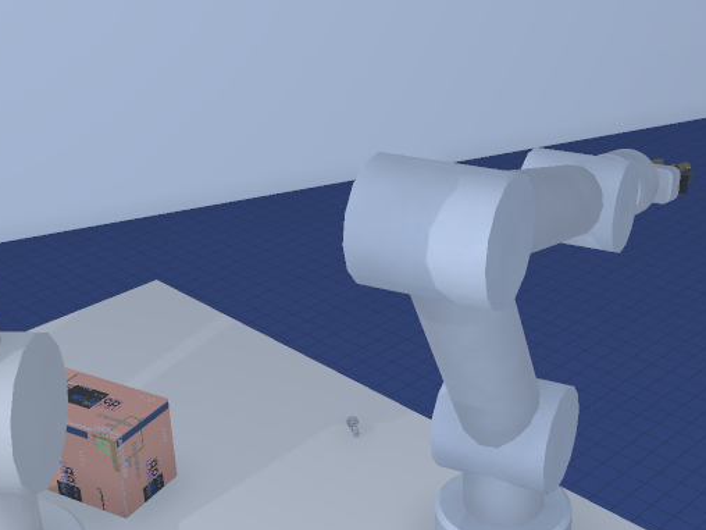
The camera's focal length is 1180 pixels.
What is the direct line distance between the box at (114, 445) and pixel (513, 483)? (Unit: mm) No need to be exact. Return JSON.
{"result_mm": 308}
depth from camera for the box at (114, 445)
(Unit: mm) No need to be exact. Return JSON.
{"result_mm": 916}
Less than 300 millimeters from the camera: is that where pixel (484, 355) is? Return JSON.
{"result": false}
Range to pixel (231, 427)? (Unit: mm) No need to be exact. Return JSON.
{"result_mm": 1060}
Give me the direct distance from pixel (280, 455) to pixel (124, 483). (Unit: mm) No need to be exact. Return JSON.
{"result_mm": 144}
